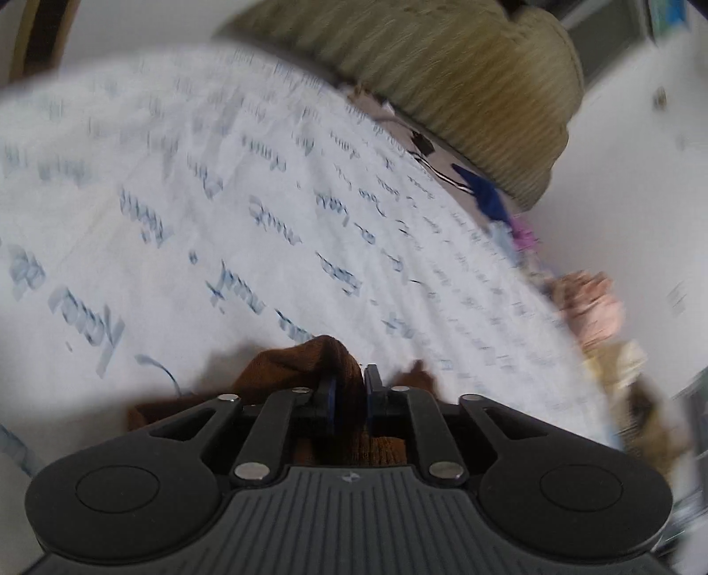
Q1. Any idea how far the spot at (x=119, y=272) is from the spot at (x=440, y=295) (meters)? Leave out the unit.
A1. 0.301

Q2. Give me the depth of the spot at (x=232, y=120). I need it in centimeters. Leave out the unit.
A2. 24.8

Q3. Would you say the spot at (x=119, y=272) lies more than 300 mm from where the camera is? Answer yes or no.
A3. no

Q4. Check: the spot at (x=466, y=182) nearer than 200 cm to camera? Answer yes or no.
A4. yes

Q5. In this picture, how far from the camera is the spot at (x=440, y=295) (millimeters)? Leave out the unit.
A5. 347

